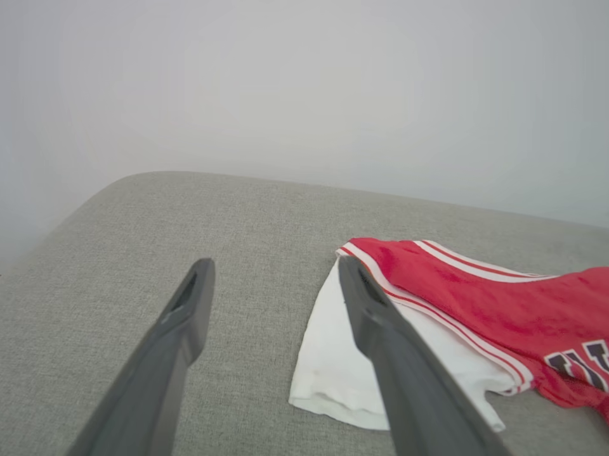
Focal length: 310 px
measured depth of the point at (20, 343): 20.9 centimeters
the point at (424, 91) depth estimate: 52.2 centimeters
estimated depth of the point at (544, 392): 21.9 centimeters
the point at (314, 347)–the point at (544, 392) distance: 15.7 centimeters
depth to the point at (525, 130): 56.2 centimeters
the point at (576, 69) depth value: 49.9 centimeters
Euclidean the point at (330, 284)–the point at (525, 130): 51.4 centimeters
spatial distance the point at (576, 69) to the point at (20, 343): 77.5 centimeters
